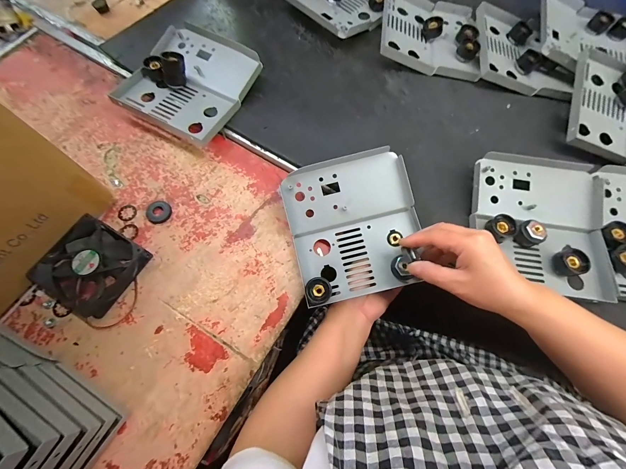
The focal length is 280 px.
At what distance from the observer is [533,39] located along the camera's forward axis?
47.7 cm

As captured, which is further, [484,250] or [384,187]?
[384,187]

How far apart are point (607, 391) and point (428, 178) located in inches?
10.54

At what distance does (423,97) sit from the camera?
0.43 metres

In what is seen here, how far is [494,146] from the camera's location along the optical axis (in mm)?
404

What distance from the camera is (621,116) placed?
0.41 meters

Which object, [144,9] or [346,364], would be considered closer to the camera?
[346,364]

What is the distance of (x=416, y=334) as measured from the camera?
0.52 m

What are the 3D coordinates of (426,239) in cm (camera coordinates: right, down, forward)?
(11.8, 0.5, 29.4)

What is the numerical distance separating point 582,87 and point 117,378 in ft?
2.31

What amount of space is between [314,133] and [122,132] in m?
0.28

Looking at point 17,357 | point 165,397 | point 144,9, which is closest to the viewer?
point 17,357

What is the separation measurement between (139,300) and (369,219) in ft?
0.97

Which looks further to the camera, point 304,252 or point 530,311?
point 304,252

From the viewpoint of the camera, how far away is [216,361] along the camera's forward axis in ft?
1.04

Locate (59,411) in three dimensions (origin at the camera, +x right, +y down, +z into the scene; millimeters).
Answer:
(-211, 147, 236)

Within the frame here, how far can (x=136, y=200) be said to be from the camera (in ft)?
1.25

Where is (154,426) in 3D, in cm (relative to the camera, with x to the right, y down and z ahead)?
(-16.7, 20.2, 29.9)

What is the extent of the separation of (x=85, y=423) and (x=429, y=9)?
725 mm

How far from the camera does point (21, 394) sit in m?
0.23

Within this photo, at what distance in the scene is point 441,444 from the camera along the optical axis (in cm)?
20.2

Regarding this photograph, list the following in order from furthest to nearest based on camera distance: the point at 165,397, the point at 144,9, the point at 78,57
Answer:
the point at 144,9 > the point at 78,57 > the point at 165,397

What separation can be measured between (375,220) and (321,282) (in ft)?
0.35
